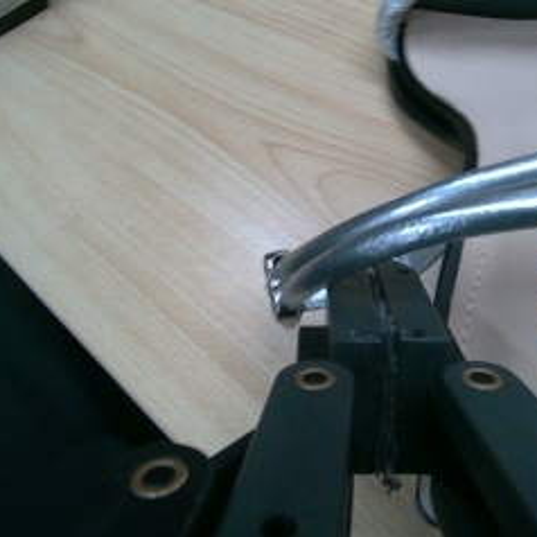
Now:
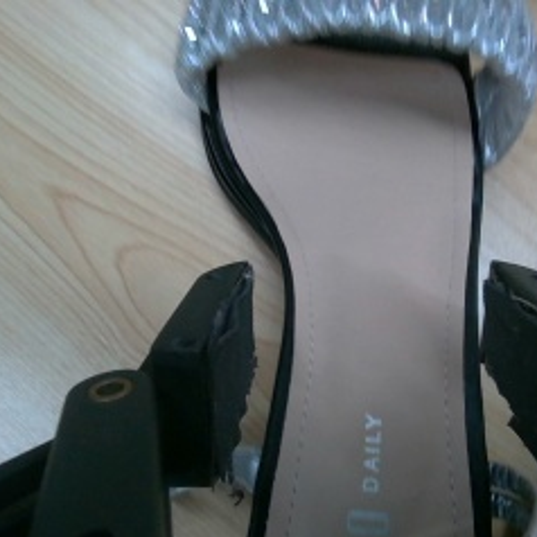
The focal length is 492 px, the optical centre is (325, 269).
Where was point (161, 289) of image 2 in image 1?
[356, 200]
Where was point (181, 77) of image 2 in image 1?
[375, 39]
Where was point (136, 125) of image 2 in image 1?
[330, 98]
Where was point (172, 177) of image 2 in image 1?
[361, 126]
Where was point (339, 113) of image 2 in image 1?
[501, 50]
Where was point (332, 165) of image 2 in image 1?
[503, 78]
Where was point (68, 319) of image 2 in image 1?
[277, 226]
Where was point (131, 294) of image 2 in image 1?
[331, 205]
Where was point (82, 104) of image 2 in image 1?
[289, 91]
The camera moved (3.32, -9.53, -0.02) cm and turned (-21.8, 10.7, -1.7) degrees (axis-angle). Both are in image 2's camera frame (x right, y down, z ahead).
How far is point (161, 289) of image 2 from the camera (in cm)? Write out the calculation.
Same point in image 1: (356, 200)
Lens distortion: small
With the camera's turn undone = (356, 200) rotated by (21.8, -10.7, 1.7) degrees = (266, -15)
Shift in y = -15 - 289 = -304 px
Pixels from centre = -15 - 269 = -284 px
Depth = (focal length * move down - pixels from centre * move ahead) / shift = (492 * (-9.53) - (-284) * (-0.02)) / (-304) = (-4688.76 - 5.68) / (-304) = -4694.44 / (-304) = 15.4 cm
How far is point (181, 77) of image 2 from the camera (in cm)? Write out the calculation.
Same point in image 1: (375, 39)
Lens distortion: small
With the camera's turn undone = (375, 39) rotated by (21.8, -10.7, 1.7) degrees = (295, -254)
Shift in y = -254 - 77 = -331 px
Pixels from centre = -254 - 269 = -523 px
Depth = (focal length * move down - pixels from centre * move ahead) / shift = (492 * (-9.53) - (-523) * (-0.02)) / (-331) = (-4688.76 - 10.46) / (-331) = -4699.22 / (-331) = 14.2 cm
